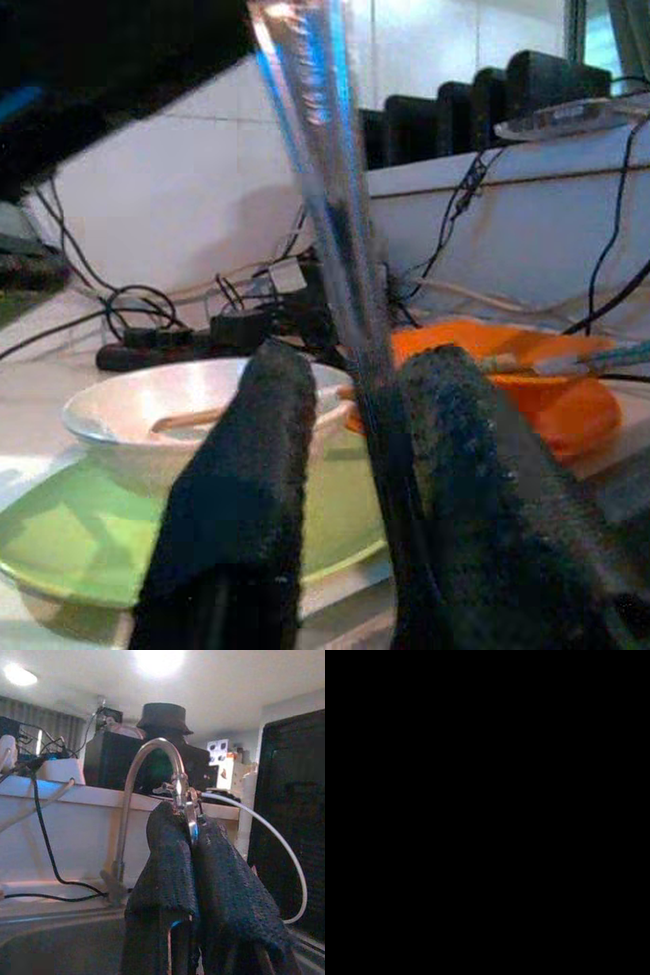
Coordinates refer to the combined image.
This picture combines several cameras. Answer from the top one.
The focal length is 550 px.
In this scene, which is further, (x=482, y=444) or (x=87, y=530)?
(x=87, y=530)

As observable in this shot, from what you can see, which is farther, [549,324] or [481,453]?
[549,324]

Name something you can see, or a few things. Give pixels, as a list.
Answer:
- orange dish (528,373)
- thin shiny utensil handle (324,178)

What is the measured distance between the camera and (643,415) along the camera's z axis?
426 millimetres

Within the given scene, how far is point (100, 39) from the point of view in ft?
0.26

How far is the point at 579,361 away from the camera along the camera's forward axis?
1.155 ft

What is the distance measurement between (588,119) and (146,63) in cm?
48.2

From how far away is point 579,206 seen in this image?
1.700 ft

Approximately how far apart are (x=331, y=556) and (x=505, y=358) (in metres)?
0.21

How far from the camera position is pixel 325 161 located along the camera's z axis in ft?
0.27

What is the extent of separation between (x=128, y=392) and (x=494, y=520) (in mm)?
323

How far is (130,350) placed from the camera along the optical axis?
634 millimetres

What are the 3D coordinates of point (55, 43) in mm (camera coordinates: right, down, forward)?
(-38, -40, 77)

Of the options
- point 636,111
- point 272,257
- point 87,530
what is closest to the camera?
point 87,530

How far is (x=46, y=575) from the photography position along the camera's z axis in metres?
0.24

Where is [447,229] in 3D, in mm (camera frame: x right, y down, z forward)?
(155, -121, 687)

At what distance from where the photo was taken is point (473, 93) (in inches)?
27.66
